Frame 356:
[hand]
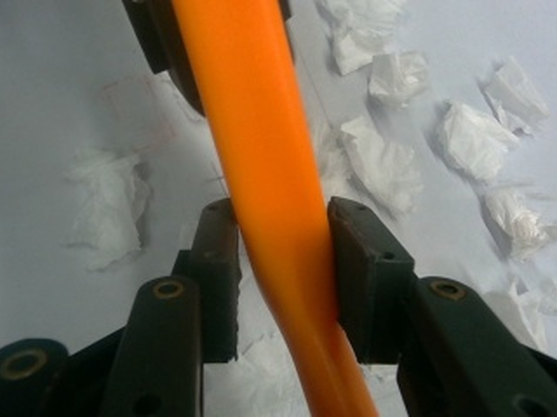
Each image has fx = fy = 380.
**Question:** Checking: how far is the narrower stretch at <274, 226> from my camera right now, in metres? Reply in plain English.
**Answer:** The z-distance from the camera to the narrower stretch at <274, 226> is 0.087 m.

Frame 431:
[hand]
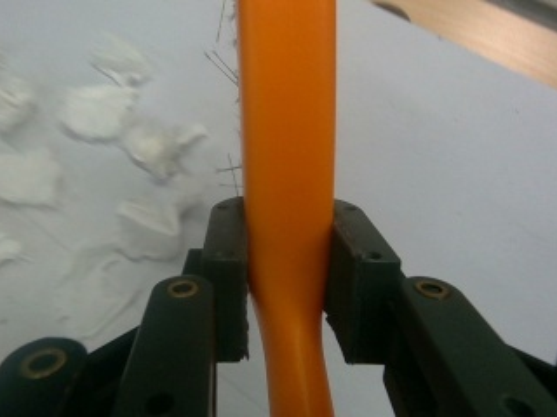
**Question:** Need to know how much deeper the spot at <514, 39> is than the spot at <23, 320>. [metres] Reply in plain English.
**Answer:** From the camera, the spot at <514, 39> is more distant than the spot at <23, 320> by 0.155 m.

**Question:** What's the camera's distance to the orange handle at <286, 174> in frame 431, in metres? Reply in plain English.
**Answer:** The depth of the orange handle at <286, 174> in frame 431 is 0.086 m.

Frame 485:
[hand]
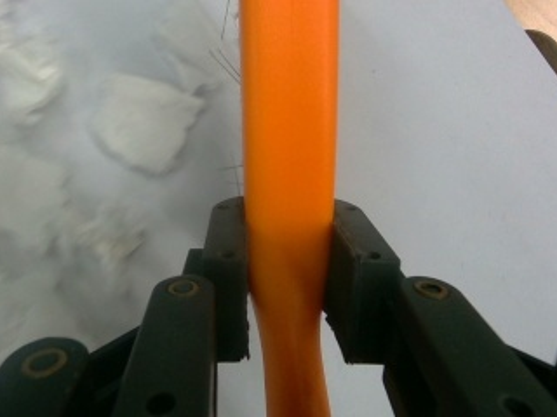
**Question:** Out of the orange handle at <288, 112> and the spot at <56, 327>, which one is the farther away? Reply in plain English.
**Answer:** Of the orange handle at <288, 112> and the spot at <56, 327>, the one with the larger depth is the spot at <56, 327>.

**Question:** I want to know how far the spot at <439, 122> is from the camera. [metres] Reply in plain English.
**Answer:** The spot at <439, 122> lies at roughly 0.222 m from the camera.

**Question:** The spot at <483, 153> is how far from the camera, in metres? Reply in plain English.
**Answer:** The spot at <483, 153> is at a depth of 0.227 m.

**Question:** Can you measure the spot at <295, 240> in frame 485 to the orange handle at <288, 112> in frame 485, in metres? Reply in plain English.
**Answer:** Going straight from the spot at <295, 240> in frame 485 to the orange handle at <288, 112> in frame 485 covers 0.029 m.

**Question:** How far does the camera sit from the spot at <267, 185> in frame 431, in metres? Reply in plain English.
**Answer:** The depth of the spot at <267, 185> in frame 431 is 0.087 m.

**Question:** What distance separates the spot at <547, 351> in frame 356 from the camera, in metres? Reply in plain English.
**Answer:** In camera coordinates, the spot at <547, 351> in frame 356 has a depth of 0.201 m.

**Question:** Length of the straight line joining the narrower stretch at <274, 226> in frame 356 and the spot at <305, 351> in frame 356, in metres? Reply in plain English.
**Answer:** The vector from the narrower stretch at <274, 226> in frame 356 to the spot at <305, 351> in frame 356 has a length of 0.032 m.

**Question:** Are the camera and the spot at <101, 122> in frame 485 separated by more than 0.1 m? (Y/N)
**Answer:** Y.

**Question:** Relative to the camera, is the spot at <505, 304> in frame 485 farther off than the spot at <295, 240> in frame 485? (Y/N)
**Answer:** Y.

